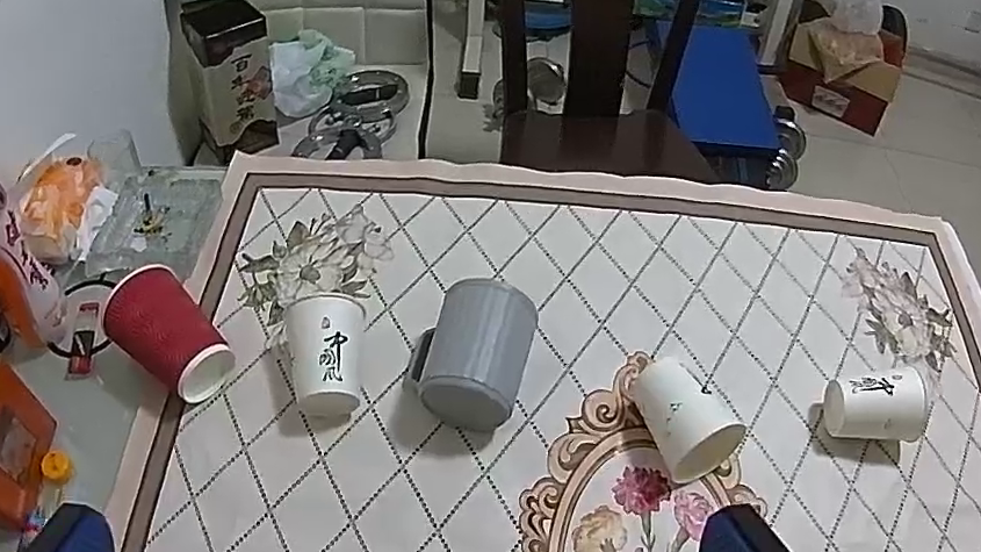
Toward which side of the frame must the red paper cup located at (154, 322) be moved to get to the white paper cup located at (884, 406)? Say left or right.
=> right
To place the red paper cup located at (154, 322) at the white paper cup located at (884, 406), would a person move it down or up in the picture?
=> down
Horizontal direction for moving the grey mug located at (464, 364) to the white paper cup located at (884, 406)? (left/right)
=> right
Does the red paper cup located at (154, 322) measure narrower than 10 cm?
=> yes
